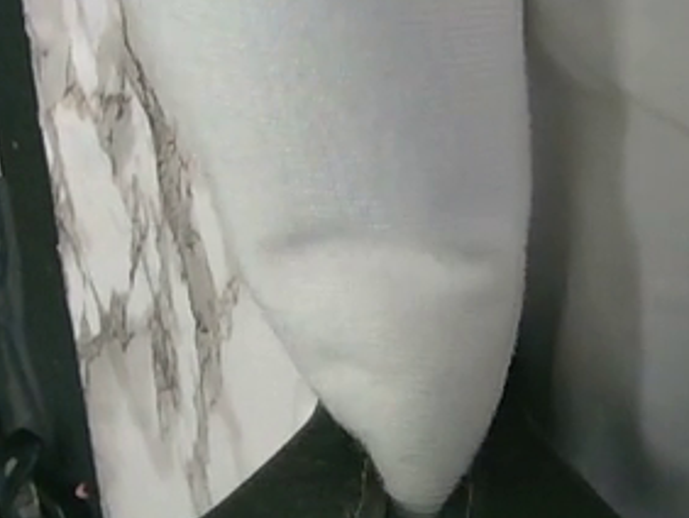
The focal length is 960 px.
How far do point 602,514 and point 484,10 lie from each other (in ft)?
0.169

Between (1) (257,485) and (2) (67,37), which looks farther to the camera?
(2) (67,37)

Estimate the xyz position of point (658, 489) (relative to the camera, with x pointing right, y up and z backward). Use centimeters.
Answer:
(4.3, -3.1, -12.6)

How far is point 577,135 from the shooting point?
0.403ft

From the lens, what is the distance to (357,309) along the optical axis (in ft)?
0.336

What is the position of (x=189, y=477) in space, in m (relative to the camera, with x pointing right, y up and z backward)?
(-0.041, -0.059, -0.269)

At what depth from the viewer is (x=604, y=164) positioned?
0.120m

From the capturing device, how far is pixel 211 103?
0.099m

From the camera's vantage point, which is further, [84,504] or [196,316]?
[84,504]

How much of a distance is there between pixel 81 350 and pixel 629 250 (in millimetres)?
226

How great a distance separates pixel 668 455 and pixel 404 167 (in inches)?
2.23

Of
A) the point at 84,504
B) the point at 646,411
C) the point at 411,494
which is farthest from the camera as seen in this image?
the point at 84,504

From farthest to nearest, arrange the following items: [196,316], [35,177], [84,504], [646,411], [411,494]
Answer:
[84,504]
[35,177]
[196,316]
[646,411]
[411,494]

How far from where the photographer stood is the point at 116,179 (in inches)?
10.10

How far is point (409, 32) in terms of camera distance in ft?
0.308

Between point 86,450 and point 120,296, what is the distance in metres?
0.085

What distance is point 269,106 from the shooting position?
0.314ft

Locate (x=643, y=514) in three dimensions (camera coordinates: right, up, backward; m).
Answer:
(0.042, -0.036, -0.130)

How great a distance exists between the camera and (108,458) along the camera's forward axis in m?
0.319

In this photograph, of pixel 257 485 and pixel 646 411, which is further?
pixel 646 411

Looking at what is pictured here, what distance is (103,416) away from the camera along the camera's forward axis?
31.1 cm

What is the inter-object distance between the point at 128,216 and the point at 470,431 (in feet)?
0.561
